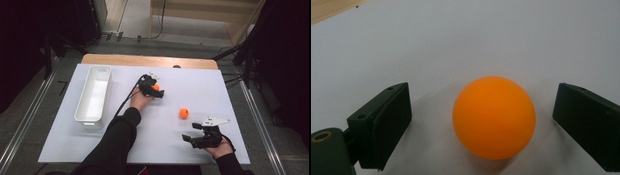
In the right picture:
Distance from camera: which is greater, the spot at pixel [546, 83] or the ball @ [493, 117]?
the spot at pixel [546, 83]
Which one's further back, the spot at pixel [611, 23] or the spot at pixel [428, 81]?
the spot at pixel [611, 23]
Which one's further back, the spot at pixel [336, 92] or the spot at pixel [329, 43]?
the spot at pixel [329, 43]
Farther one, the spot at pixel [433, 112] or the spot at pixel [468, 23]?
the spot at pixel [468, 23]
